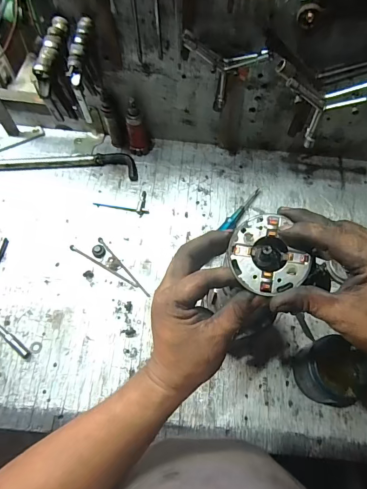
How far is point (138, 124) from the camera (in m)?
0.678
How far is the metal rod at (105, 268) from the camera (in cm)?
64.3
